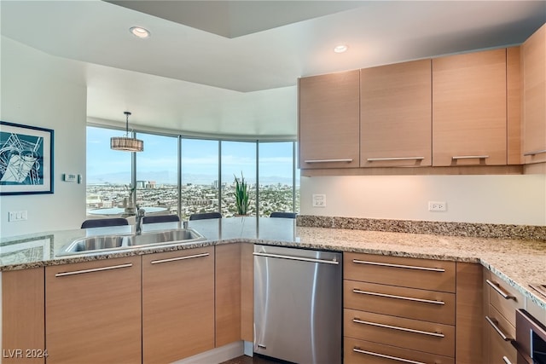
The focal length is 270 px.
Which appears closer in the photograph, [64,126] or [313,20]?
[313,20]

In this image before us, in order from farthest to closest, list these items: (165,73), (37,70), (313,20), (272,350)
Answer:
(37,70), (165,73), (272,350), (313,20)

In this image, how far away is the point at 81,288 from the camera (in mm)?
1515

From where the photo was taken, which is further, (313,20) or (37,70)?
(37,70)

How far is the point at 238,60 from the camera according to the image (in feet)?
7.04

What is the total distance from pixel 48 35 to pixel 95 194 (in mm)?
3974

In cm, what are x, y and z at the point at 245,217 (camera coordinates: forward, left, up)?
(323, 33, -43)

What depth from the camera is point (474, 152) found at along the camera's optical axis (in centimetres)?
178

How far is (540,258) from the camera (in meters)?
1.43

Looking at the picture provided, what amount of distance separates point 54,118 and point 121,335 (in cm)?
270

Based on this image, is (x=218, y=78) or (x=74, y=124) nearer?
(x=218, y=78)

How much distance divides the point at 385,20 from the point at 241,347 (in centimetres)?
247

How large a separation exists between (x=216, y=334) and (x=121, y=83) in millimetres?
2985

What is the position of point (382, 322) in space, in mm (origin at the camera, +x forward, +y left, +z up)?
(1656, -666, -855)

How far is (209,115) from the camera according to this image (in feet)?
15.9

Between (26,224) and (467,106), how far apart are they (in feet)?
13.3

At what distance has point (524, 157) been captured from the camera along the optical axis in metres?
1.65

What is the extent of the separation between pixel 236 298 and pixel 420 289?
1241mm

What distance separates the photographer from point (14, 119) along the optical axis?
2.70 metres

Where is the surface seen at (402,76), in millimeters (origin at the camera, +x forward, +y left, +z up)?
(1952, -925, 757)

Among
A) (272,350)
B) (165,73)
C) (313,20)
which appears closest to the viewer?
(313,20)

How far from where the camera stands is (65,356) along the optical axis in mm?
1472

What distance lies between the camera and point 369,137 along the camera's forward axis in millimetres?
2035
